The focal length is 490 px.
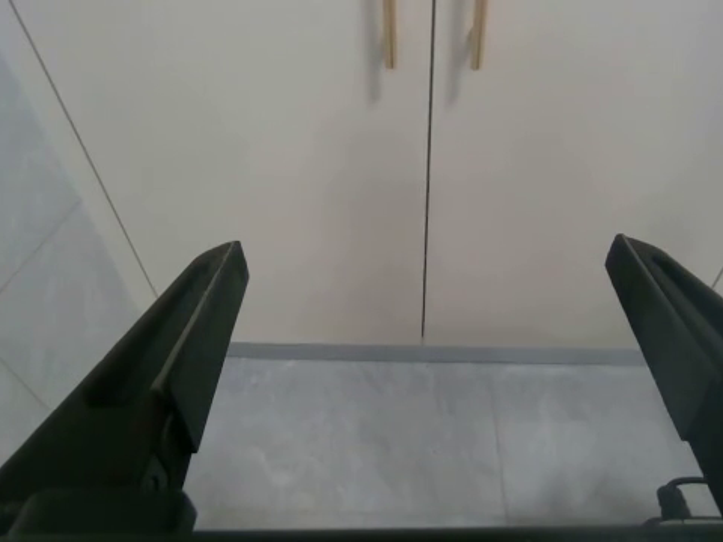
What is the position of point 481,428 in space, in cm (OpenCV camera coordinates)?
(19.2, 25.3, 77.4)

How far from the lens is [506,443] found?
75.2 cm

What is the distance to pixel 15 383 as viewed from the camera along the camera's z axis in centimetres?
55.5

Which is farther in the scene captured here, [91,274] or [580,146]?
[91,274]

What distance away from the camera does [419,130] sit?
0.513 metres

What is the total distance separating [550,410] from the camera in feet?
2.586

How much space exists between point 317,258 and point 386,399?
30.6cm

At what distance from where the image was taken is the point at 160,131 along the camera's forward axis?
0.542 metres

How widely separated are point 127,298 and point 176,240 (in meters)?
0.157

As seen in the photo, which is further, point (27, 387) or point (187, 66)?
point (27, 387)

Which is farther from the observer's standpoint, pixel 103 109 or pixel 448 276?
pixel 448 276

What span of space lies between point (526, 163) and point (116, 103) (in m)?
0.439

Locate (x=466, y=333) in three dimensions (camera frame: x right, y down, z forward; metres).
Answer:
(0.159, 0.095, 0.737)

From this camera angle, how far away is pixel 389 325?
29.02 inches

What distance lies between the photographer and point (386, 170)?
1.802ft

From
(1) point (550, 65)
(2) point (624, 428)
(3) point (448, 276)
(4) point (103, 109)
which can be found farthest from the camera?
(2) point (624, 428)

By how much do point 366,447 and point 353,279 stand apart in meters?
0.279

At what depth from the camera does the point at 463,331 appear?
0.735 meters

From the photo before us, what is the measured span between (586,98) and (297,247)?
37.6cm

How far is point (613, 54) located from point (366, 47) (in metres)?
0.231

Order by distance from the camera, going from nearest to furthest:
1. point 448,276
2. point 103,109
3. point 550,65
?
point 550,65, point 103,109, point 448,276

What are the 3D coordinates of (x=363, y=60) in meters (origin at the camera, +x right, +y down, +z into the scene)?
(0.003, -0.200, 0.469)

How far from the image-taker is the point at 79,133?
55.6cm
